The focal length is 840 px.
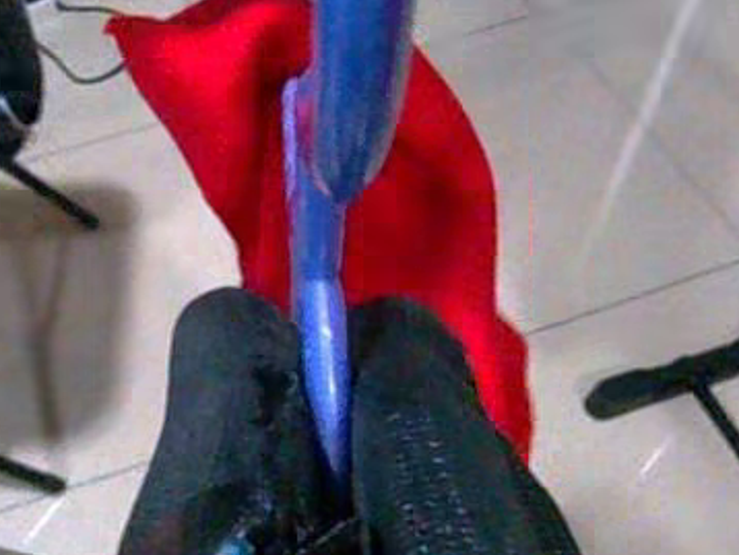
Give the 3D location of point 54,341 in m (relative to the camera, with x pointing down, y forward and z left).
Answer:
(0.086, 1.084, 0.424)

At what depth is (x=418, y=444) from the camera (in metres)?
0.066

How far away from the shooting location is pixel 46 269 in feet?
3.800

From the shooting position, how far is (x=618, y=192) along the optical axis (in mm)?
1190

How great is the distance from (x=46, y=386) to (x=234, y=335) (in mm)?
1053

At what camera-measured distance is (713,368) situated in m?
1.006

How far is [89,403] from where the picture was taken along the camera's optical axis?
1023 mm

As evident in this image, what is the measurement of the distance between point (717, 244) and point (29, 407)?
906 millimetres

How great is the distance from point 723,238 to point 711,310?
11.9cm

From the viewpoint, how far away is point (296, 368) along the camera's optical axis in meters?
0.076

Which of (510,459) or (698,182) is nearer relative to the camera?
(510,459)

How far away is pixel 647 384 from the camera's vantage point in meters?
0.984

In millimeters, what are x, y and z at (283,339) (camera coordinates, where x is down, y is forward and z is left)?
(6, 79, 8)

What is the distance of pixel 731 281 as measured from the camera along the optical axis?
1.103 m

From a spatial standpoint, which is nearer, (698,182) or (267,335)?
(267,335)

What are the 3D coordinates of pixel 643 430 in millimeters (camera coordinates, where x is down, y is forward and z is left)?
(171, 981, -302)

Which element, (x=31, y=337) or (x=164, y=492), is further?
(x=31, y=337)

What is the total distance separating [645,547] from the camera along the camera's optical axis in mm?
902

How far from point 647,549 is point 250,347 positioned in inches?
36.11

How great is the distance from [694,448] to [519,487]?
3.217 ft

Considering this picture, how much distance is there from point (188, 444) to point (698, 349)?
1.060 meters
